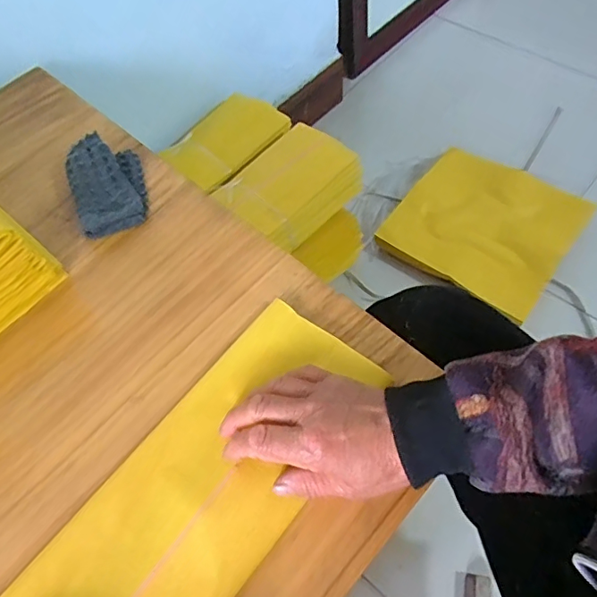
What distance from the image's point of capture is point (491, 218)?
96.2 cm

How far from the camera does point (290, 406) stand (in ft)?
1.113

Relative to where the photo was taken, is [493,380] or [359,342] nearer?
[493,380]

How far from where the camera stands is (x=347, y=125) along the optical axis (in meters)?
1.485

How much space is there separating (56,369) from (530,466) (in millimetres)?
372

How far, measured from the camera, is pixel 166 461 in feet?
1.244

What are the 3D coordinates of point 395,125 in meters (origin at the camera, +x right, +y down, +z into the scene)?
(0.285, -0.508, 1.475)

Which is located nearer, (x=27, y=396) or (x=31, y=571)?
(x=31, y=571)

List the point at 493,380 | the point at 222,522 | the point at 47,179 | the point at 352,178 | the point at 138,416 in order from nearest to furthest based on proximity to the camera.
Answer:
the point at 493,380 < the point at 222,522 < the point at 138,416 < the point at 47,179 < the point at 352,178

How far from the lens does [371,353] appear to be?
0.411 metres

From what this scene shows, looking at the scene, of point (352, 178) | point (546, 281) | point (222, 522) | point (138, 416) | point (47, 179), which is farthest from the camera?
point (546, 281)

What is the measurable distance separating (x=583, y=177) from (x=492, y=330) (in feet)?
3.853

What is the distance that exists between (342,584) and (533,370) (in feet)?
0.628

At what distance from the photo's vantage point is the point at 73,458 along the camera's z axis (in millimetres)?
392

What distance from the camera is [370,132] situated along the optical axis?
149.4 cm

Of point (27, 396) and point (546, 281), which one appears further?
point (546, 281)

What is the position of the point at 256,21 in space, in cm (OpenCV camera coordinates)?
(-8.4, -56.2, 101.7)

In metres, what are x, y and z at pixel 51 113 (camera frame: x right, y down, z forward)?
(-0.283, -0.213, 0.576)

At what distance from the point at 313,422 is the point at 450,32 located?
1261 millimetres

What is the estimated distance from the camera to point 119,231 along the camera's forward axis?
19.48 inches

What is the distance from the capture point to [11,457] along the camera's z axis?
0.396 m

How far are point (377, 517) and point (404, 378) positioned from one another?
0.105 m

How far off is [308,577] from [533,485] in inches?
6.31
